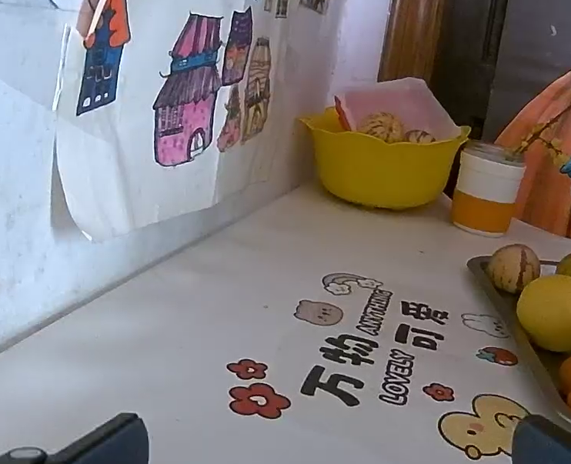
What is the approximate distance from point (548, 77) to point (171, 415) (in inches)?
36.52

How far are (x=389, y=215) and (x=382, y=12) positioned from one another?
32.2cm

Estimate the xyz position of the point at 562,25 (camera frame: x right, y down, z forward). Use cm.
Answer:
(48.9, -38.3, 89.3)

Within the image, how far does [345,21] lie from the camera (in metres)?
0.809

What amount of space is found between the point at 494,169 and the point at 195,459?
537 millimetres

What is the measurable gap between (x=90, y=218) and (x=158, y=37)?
0.422 feet

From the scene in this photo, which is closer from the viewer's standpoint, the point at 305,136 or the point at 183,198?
the point at 183,198

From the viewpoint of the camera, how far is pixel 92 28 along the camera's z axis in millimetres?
297

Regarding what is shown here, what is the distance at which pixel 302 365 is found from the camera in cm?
31.9

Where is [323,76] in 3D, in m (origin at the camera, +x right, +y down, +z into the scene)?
(0.052, -0.222, 0.790)

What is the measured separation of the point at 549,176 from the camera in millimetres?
966

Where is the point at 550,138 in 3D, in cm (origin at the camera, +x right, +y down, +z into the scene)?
(47.8, -17.7, 95.0)

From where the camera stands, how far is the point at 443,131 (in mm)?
714

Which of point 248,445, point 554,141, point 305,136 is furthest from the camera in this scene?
point 554,141

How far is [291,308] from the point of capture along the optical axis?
0.395 meters

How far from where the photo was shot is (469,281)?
506mm

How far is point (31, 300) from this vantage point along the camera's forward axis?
0.301 m

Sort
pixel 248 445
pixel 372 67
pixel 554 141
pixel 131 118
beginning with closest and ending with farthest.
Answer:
pixel 248 445 < pixel 131 118 < pixel 372 67 < pixel 554 141

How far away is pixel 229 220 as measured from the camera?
0.571m

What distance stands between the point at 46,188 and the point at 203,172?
0.559ft

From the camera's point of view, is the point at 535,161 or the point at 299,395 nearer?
the point at 299,395

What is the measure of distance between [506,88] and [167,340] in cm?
85.1

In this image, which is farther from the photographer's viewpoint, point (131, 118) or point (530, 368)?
point (131, 118)
